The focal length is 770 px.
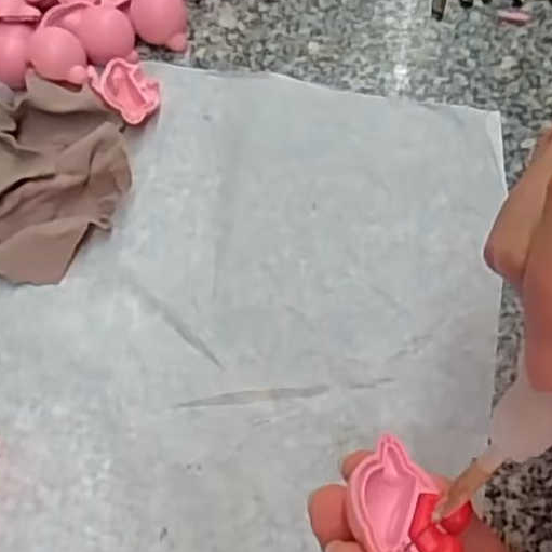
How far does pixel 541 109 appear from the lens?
389 millimetres

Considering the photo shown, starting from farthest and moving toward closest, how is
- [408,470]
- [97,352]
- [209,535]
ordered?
[97,352]
[209,535]
[408,470]

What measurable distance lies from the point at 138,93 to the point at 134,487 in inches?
7.56

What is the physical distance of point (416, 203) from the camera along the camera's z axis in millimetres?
369

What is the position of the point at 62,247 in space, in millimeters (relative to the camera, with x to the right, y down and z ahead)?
(-96, -12, 353)

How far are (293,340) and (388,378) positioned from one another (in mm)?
46

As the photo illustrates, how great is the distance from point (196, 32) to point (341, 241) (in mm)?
147

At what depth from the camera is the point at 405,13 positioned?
41.9 cm

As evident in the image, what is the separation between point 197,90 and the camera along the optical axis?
1.322ft

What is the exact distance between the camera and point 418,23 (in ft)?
1.366

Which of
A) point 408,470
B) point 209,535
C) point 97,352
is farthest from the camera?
point 97,352

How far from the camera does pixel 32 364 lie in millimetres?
342

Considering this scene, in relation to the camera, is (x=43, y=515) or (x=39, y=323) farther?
(x=39, y=323)

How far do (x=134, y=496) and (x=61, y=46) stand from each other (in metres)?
0.220

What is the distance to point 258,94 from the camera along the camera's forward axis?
1.296 ft

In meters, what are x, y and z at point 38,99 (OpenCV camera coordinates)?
(-0.113, -0.084, 0.377)

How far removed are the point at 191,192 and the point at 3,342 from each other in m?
0.110

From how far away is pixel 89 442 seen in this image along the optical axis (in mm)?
327

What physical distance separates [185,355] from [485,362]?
133 millimetres

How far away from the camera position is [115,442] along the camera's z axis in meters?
0.326

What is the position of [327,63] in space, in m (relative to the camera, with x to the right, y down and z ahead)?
(0.028, -0.112, 0.406)

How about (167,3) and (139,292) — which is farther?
(167,3)
